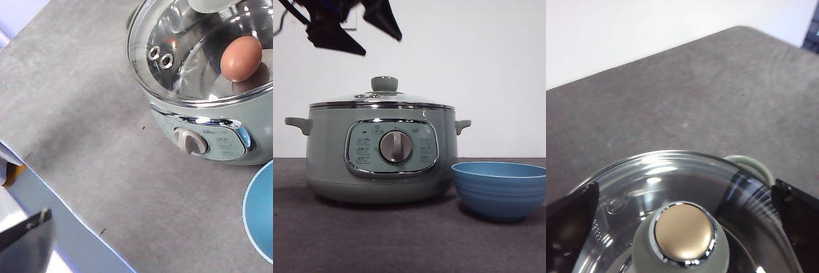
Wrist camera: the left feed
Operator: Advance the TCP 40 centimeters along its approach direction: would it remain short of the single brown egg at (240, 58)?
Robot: No
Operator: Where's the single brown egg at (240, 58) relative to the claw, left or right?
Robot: Right
